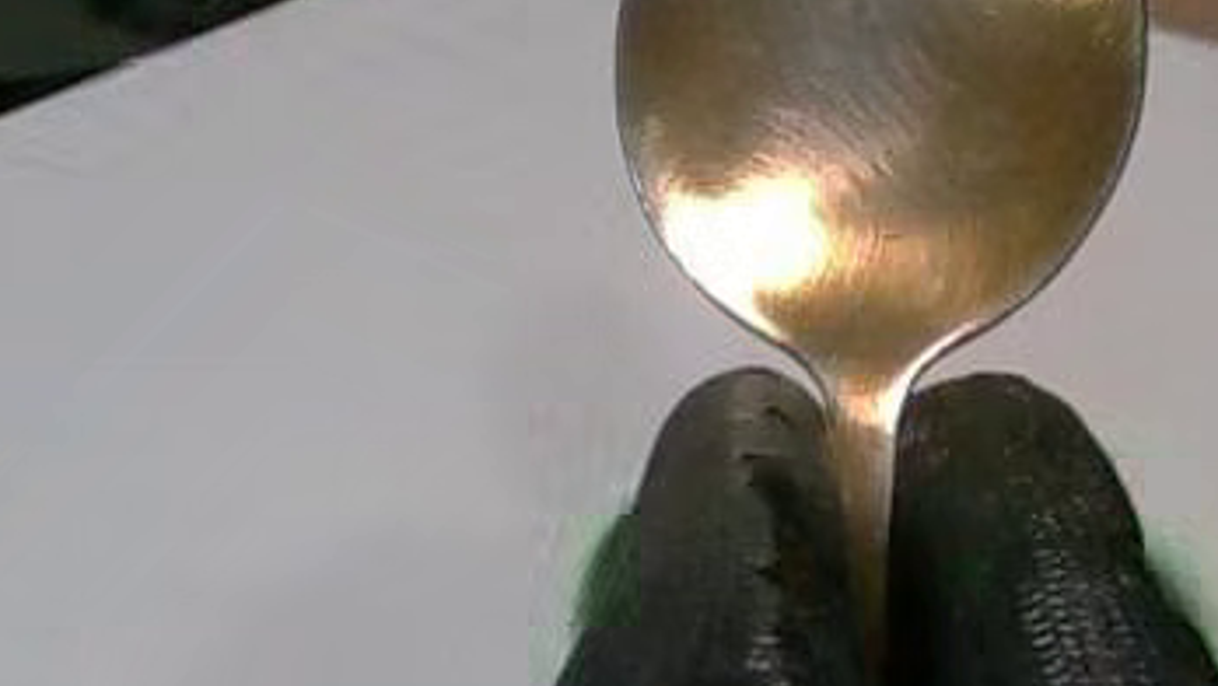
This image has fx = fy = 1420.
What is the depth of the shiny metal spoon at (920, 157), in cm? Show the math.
Physical size ≈ 4.2 cm
Endpoints: (620, 10), (1082, 237)
Apparent size = √((1082 - 620)² + (237 - 10)²) = 515 px
Distance from the camera = focal length × physical size / apparent size = 1420 × 4.2 / 515 = 11.6 cm
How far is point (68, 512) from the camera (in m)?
0.30
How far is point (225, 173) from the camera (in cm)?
42.1
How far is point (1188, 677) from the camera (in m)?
0.07
